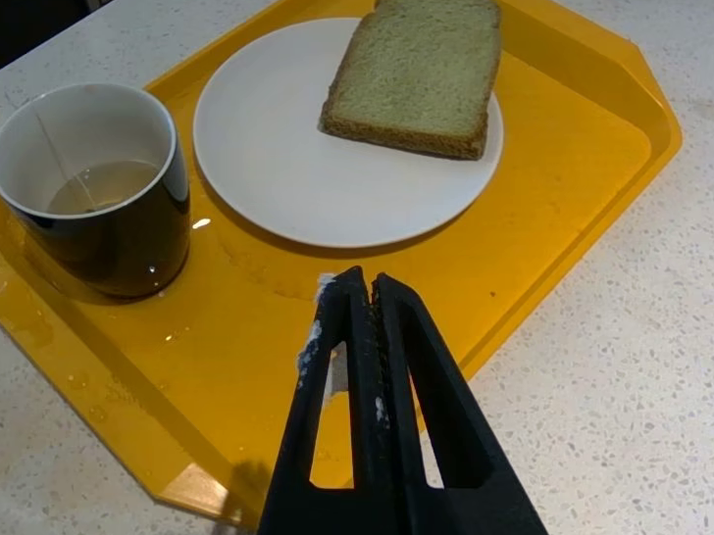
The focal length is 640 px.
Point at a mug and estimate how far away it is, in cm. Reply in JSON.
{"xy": [88, 124], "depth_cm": 33.9}
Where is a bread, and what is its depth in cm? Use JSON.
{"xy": [411, 88], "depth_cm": 41.6}
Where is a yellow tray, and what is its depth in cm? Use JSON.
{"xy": [172, 364], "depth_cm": 35.6}
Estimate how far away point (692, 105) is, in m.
0.452
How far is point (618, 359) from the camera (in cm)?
35.7
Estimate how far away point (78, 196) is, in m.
0.359
